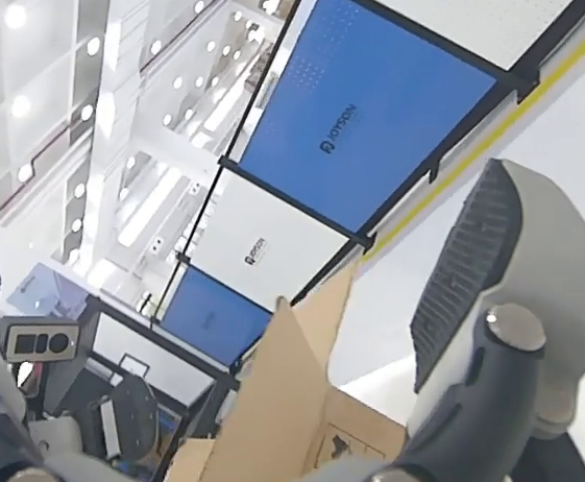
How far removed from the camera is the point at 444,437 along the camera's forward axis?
0.235 feet

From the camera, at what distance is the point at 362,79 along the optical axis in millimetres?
2264

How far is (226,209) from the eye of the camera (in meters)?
3.120

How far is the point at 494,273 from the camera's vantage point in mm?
85

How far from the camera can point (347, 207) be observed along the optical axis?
2835 millimetres

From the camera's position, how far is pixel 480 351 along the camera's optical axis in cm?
7.8

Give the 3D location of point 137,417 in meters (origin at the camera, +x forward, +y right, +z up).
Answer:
(0.375, -0.111, -0.125)

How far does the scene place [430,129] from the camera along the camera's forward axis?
2.360 metres

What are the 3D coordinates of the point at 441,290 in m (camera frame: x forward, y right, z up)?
(0.098, 0.026, -0.009)

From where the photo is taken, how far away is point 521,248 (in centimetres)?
8.5

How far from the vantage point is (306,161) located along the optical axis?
8.830 ft
